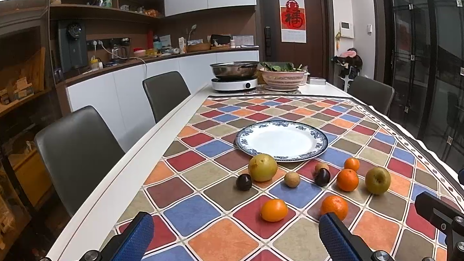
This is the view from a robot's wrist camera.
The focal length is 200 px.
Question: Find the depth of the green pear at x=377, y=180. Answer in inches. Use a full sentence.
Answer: Along the camera's viewing axis, the green pear at x=377, y=180 is 10 inches out.

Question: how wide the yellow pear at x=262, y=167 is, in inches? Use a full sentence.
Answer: From the image, the width of the yellow pear at x=262, y=167 is estimated at 2 inches.

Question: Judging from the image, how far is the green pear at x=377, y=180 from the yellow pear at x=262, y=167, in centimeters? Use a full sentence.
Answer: A straight line from the green pear at x=377, y=180 to the yellow pear at x=262, y=167 would be 20 centimeters long.

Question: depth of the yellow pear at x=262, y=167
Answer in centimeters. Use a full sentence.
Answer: The distance from the camera to the yellow pear at x=262, y=167 is 32 centimeters.

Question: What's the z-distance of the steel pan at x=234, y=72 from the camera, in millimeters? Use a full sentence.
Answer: The camera sees the steel pan at x=234, y=72 at a depth of 921 millimeters.

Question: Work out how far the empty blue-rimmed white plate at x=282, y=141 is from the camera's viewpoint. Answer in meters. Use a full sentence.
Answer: Looking through the camera, the empty blue-rimmed white plate at x=282, y=141 is about 0.46 meters away.

